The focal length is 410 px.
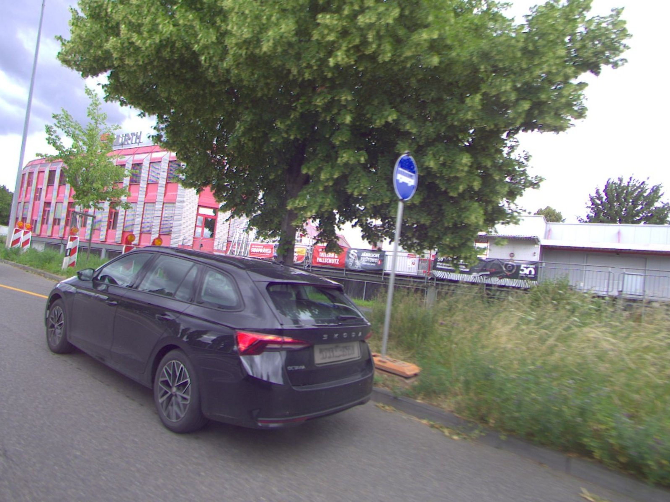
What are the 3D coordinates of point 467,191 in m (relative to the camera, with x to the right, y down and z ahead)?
(2.20, -0.95, 6.95)

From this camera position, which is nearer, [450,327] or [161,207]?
[450,327]

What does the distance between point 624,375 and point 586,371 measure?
0.31 metres

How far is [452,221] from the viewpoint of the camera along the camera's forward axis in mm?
6715

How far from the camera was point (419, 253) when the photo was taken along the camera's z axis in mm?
8503

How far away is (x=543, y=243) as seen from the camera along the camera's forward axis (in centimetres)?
3411

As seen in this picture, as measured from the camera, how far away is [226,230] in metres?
27.0

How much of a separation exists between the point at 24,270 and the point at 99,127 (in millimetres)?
5473

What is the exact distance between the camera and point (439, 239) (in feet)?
24.0

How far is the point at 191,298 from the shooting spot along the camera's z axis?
141 inches

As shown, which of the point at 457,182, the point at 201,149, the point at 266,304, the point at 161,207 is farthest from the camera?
the point at 161,207

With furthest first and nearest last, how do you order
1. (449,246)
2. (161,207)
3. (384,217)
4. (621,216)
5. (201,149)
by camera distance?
(621,216) > (161,207) > (201,149) > (384,217) > (449,246)

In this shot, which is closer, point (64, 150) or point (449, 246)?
point (449, 246)

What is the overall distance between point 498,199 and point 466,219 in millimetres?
720

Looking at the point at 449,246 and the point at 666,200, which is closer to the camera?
the point at 449,246

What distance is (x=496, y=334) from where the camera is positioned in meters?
5.96

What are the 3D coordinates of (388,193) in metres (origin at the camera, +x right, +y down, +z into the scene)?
(0.82, -0.85, 6.34)

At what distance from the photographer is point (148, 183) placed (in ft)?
94.6

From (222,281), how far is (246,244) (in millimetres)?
20873

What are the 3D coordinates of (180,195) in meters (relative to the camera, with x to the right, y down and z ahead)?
(-10.08, -3.45, 26.73)

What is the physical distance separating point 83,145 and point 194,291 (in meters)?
14.7

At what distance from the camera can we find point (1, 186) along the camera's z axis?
74.4m

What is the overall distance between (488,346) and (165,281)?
431 cm
